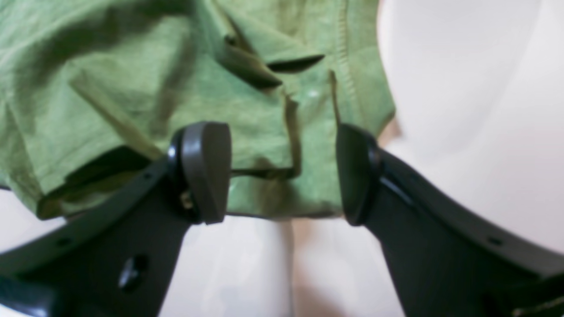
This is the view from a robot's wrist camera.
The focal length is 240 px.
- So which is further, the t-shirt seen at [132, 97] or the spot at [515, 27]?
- the spot at [515, 27]
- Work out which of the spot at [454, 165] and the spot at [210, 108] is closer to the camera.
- the spot at [210, 108]
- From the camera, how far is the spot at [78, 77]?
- 0.129 m
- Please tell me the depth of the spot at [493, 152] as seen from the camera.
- 0.172 m
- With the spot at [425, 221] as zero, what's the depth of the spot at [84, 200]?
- 0.077 m
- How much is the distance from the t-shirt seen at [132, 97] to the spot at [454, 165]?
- 0.212 m
